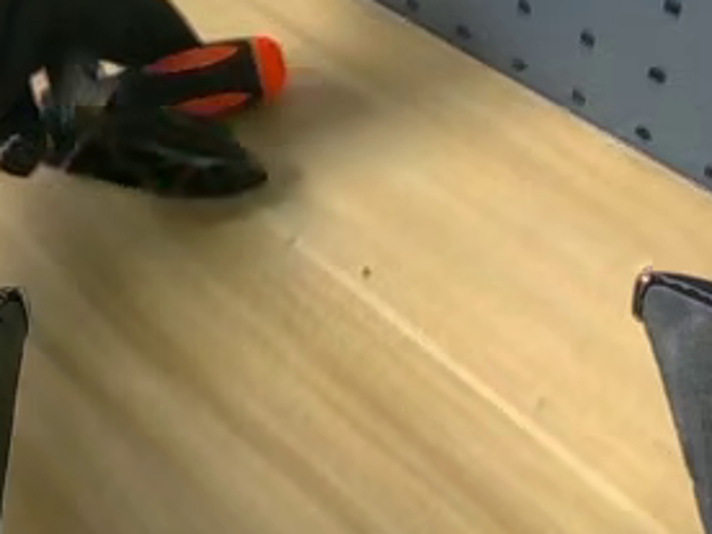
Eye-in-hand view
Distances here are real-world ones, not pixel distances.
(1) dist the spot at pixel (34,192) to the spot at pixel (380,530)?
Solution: 16.7 cm
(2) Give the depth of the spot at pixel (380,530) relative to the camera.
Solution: 25.8 cm
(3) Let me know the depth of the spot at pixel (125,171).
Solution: 30.7 cm
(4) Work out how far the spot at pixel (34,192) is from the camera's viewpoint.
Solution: 33.8 cm
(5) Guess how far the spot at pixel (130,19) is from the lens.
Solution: 29.2 cm
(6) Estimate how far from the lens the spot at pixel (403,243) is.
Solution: 31.3 cm
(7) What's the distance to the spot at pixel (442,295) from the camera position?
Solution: 30.0 cm
